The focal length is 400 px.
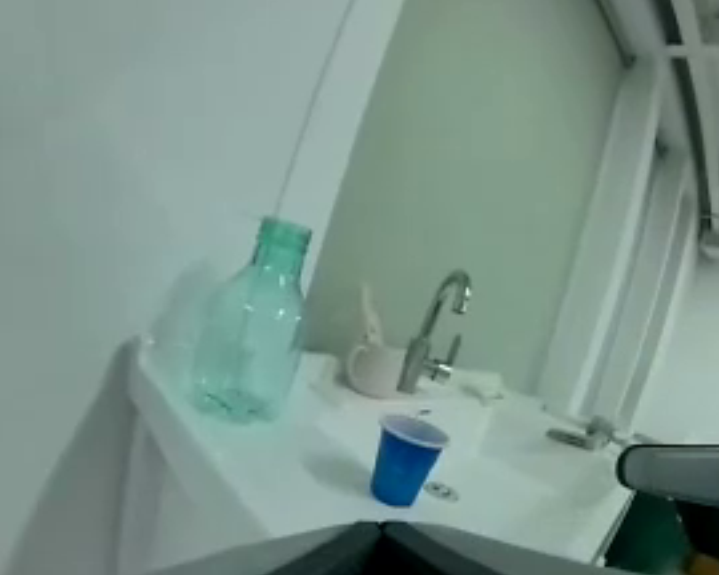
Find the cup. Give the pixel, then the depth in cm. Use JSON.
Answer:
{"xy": [406, 456], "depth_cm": 35.3}

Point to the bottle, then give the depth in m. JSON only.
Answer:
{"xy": [248, 331], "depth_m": 0.448}

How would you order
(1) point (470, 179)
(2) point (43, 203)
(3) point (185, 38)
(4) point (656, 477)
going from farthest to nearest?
1. (1) point (470, 179)
2. (3) point (185, 38)
3. (2) point (43, 203)
4. (4) point (656, 477)

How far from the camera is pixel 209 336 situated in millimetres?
459

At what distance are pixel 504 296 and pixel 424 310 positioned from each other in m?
0.462

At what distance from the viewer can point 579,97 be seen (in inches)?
59.95

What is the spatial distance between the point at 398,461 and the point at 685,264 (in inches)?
163.06

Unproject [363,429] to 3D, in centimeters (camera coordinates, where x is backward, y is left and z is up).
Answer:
(-55.0, -0.5, -20.4)

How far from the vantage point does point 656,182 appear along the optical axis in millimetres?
2509

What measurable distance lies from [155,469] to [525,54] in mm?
1497

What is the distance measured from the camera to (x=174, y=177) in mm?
492

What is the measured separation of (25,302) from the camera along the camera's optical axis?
0.401 metres

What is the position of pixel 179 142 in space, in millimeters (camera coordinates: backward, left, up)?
(-487, 231, 190)

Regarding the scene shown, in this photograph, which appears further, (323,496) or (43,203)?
(43,203)

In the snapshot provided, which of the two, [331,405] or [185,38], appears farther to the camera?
[331,405]

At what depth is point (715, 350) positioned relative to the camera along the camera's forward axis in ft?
10.852

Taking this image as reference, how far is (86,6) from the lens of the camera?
0.375 metres

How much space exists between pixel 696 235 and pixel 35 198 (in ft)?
16.395

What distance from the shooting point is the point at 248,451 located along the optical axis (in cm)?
38.9
